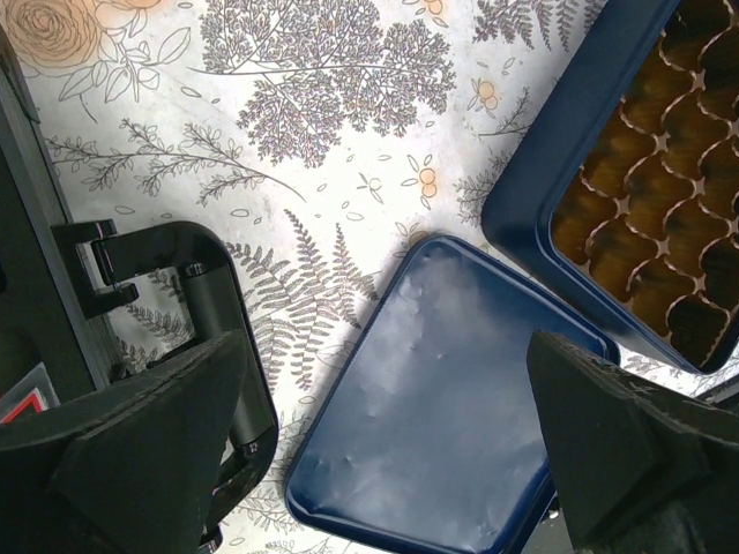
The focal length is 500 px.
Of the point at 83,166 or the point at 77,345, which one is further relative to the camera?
the point at 83,166

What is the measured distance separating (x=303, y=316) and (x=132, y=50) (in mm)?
148

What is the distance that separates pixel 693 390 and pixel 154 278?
0.411 meters

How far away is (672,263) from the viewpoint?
0.311 m

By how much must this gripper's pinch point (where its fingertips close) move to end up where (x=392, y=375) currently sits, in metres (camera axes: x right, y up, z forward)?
(0.008, -0.038, 0.146)

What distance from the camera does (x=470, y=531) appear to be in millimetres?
338

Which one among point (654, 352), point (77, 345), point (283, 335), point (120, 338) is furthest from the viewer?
point (654, 352)

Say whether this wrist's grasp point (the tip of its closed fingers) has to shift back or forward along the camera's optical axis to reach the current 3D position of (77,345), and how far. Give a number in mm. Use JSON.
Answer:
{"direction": "forward", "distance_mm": 41}

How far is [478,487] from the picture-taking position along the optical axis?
333mm

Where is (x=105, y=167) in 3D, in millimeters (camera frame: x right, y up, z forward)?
(-119, 49, 229)

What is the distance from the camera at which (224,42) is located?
0.774ft

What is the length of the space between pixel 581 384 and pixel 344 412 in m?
0.201

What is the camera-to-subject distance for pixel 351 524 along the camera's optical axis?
0.304 meters

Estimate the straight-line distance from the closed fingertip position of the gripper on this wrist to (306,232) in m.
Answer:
0.129

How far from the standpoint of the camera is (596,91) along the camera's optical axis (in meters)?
0.258

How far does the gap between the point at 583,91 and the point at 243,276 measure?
210mm

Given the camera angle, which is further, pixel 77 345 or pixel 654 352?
pixel 654 352

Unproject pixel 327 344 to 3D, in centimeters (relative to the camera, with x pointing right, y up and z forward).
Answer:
(-2.3, -3.8, 27.9)

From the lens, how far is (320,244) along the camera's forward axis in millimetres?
268

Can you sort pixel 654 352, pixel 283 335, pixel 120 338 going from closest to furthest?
pixel 120 338 → pixel 283 335 → pixel 654 352

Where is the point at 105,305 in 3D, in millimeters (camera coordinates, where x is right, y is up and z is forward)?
(-101, -11, 195)

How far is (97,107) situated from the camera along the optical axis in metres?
0.224

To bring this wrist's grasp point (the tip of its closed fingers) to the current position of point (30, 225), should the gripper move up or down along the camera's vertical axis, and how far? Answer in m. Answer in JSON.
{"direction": "up", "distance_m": 0.038}

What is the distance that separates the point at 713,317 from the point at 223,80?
0.332m

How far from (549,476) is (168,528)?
0.317 metres

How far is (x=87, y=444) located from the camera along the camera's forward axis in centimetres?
7.4
